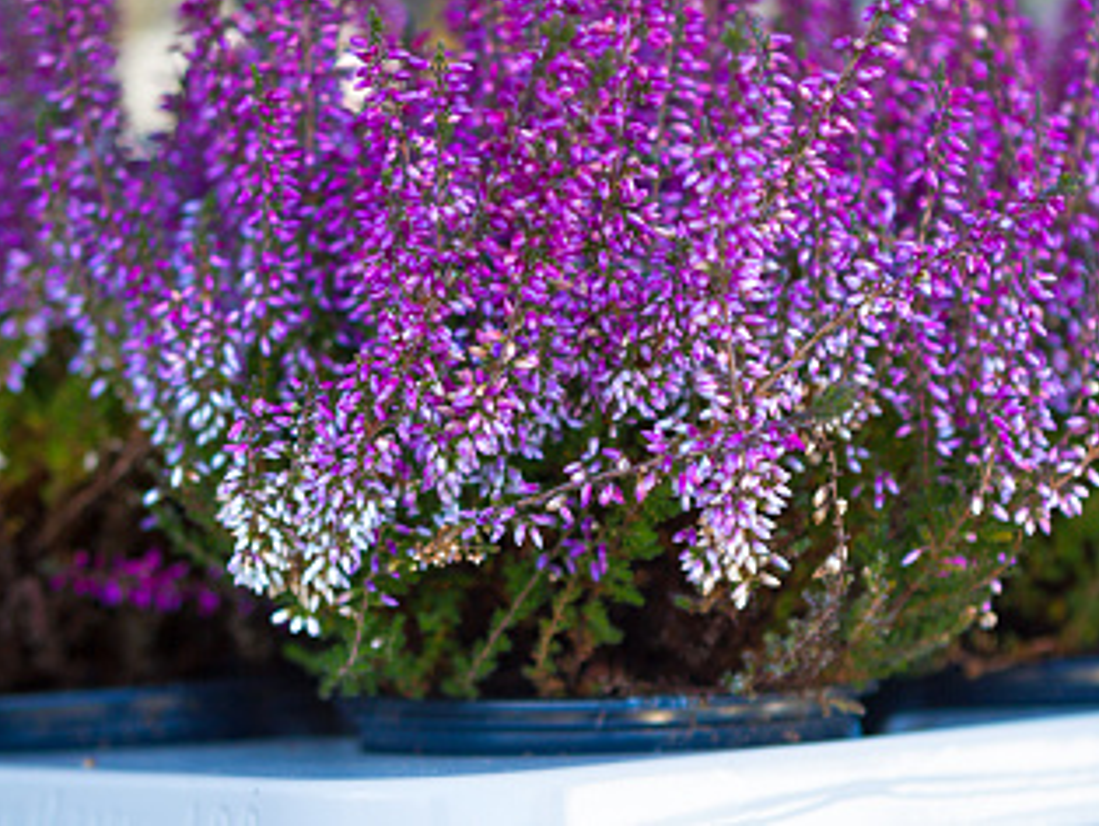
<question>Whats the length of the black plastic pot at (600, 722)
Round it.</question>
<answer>I make the black plastic pot at (600, 722) about 5 inches.</answer>
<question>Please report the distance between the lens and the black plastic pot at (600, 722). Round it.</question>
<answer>28 inches from the camera.</answer>
